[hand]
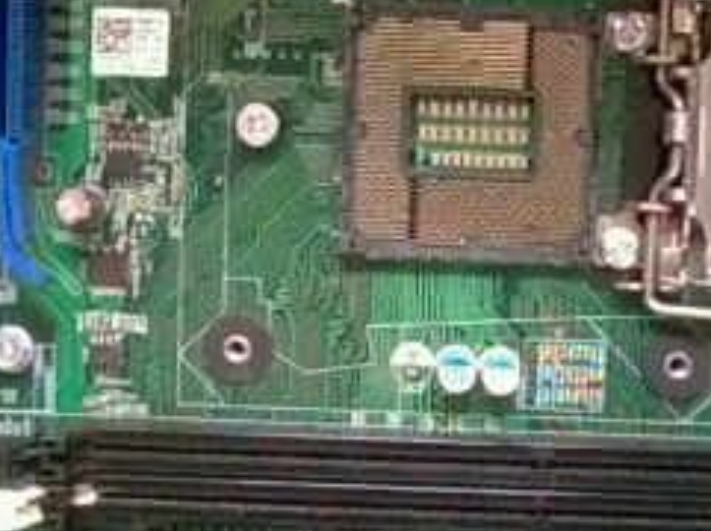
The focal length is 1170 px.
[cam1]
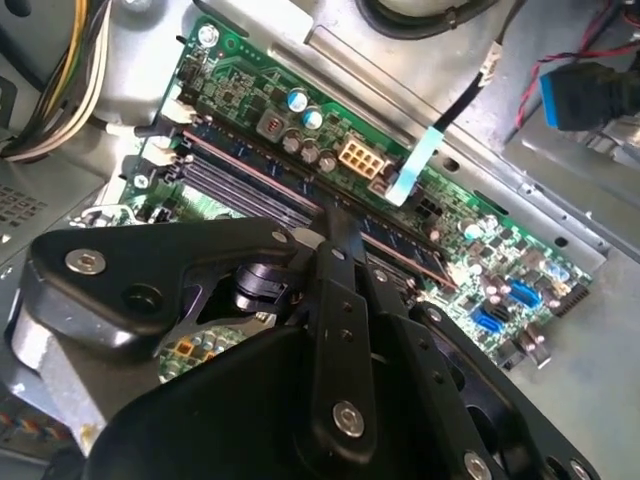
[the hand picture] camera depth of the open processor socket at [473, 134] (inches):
8
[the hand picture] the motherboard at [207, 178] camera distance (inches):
8
